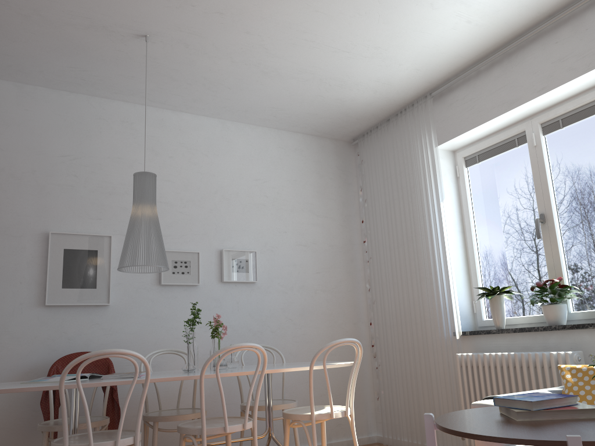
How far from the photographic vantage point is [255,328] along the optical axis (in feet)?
14.3

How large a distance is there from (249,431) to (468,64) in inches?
131

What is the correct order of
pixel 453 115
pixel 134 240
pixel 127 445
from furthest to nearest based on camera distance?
1. pixel 453 115
2. pixel 134 240
3. pixel 127 445

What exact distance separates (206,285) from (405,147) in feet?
6.78

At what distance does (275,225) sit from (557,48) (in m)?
2.56

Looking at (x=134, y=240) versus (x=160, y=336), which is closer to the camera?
(x=134, y=240)

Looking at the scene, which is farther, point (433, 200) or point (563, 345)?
point (433, 200)

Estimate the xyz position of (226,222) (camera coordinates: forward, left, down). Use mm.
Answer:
(4426, 612, -85)

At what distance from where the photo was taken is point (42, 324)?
11.7 ft

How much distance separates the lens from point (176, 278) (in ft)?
13.3

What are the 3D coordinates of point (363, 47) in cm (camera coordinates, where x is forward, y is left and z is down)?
(360, -46, -129)

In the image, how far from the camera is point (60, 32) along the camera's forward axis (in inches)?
129

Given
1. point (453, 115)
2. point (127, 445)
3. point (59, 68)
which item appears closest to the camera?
point (127, 445)

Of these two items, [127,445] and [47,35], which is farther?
[47,35]

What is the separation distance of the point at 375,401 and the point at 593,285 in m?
2.23

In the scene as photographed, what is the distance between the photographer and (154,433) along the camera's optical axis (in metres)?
3.13

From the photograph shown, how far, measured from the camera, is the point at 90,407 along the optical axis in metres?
3.35

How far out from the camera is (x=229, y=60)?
12.1ft

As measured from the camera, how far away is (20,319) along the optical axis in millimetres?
3513

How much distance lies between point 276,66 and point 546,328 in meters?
2.58

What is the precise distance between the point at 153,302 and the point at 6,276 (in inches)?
39.9

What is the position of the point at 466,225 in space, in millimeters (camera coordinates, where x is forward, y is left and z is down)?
(4224, -1384, -52)

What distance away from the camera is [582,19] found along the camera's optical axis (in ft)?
10.6
